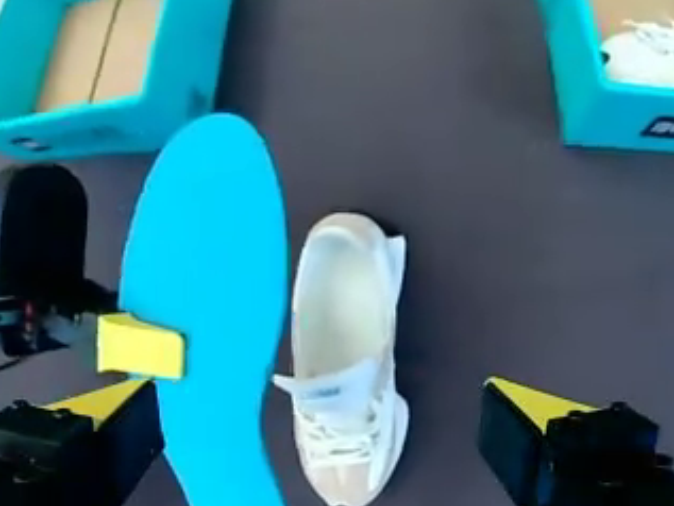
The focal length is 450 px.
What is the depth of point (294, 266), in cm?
47.6
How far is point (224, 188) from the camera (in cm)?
19.2
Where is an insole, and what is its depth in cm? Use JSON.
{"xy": [203, 264], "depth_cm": 19.0}
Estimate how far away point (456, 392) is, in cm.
41.5
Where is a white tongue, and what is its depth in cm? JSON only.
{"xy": [341, 392], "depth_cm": 30.1}
